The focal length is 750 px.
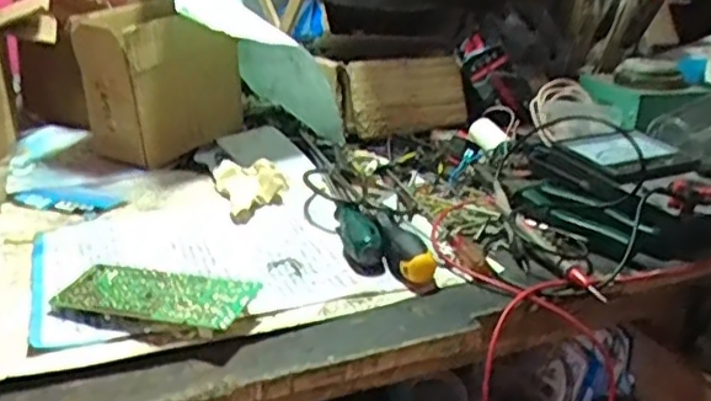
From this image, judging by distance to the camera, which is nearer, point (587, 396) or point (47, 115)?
point (587, 396)

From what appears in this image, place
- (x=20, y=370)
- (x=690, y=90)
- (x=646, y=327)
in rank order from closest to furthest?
(x=20, y=370) < (x=646, y=327) < (x=690, y=90)

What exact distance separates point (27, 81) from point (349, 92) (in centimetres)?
37.7

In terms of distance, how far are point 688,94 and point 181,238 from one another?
60.5 centimetres

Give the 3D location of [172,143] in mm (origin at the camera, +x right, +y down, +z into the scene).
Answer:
(-189, -59, 774)

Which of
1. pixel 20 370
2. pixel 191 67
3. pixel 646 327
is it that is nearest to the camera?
pixel 20 370

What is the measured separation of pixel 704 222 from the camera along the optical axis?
62.2 cm

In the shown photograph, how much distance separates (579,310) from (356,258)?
190 millimetres

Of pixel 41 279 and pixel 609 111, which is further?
pixel 609 111

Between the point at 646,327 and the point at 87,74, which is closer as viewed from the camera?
the point at 646,327

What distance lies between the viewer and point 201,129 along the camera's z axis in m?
0.806

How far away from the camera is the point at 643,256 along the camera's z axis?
0.615 meters

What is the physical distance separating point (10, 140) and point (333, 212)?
1.229 feet

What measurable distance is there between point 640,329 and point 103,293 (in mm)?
454

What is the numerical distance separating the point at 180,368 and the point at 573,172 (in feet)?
1.354

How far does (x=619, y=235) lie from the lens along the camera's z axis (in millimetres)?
621

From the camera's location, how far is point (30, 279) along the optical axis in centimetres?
56.6

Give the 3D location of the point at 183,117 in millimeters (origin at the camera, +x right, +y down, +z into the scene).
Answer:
(-178, -86, 774)

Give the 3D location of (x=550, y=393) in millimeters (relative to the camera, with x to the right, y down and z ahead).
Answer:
(181, 179, 693)

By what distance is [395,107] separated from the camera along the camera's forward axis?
2.645 ft

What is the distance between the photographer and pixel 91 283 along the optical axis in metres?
0.526

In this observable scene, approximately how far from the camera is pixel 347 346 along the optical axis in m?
0.489

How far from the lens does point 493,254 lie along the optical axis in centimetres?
62.1
